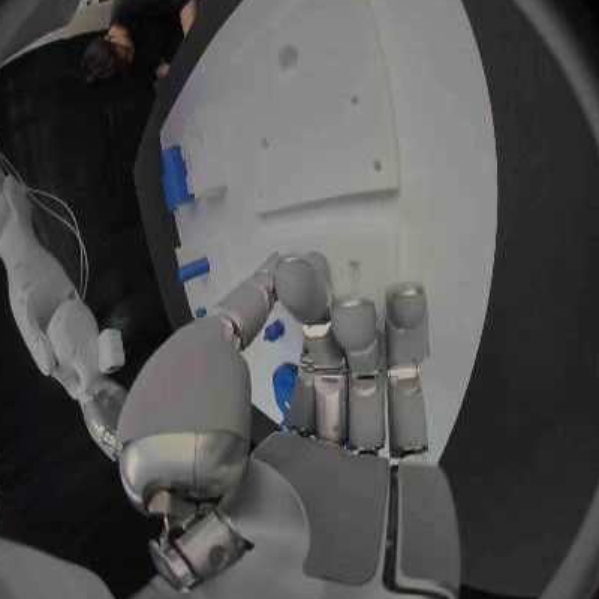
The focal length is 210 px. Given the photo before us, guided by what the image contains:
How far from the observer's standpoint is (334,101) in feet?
0.312

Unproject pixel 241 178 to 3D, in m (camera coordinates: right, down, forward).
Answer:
(-0.049, -0.085, 0.163)

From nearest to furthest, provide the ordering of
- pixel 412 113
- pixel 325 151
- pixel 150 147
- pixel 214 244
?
pixel 412 113 → pixel 325 151 → pixel 214 244 → pixel 150 147

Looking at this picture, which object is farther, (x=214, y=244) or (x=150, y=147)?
(x=150, y=147)

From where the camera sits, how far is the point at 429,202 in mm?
90

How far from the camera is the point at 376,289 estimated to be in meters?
0.119

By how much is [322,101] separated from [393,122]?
0.139ft

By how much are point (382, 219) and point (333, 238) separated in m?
0.033

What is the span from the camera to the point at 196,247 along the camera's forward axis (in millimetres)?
245

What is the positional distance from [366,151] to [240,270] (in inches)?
5.95

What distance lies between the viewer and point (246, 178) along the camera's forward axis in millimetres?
160

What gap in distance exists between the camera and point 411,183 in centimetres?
9.2

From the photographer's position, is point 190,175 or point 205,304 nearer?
point 190,175

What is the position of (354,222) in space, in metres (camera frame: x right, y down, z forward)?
(0.033, -0.037, 0.117)

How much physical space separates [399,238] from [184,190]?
0.228 metres

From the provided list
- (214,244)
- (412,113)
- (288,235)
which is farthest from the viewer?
(214,244)

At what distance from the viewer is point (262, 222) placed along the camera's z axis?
0.542 ft

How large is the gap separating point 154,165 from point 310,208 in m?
0.381

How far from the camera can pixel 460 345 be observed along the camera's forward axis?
98 millimetres

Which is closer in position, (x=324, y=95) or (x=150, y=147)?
(x=324, y=95)

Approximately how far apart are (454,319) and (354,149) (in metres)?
0.093

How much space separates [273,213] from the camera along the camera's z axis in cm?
15.6

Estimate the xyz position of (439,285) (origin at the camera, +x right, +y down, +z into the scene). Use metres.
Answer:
(0.077, -0.007, 0.098)
